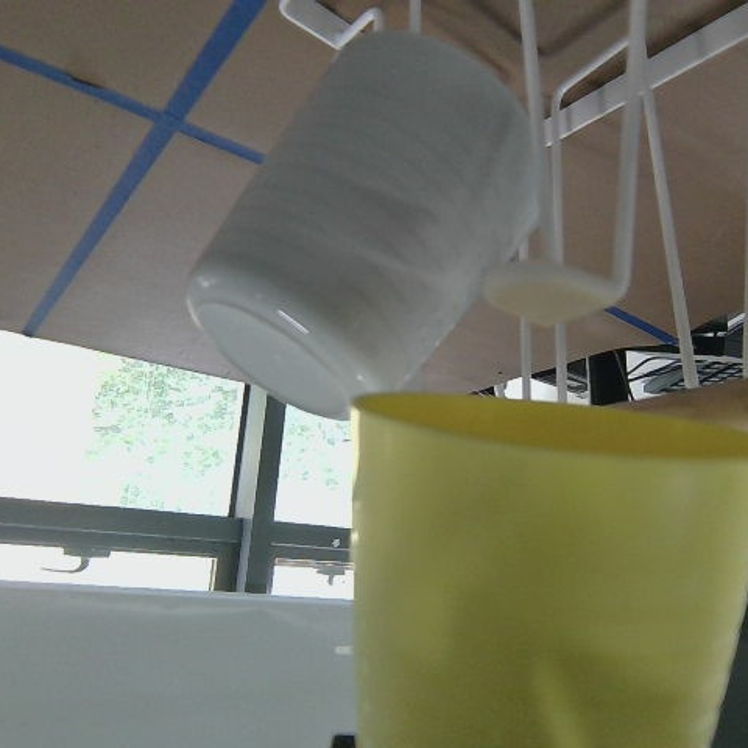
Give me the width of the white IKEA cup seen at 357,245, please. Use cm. Something like 6.1 cm.
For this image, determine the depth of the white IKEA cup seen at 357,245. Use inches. About 6.3 in.
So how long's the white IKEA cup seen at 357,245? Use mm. It's about 98 mm long.
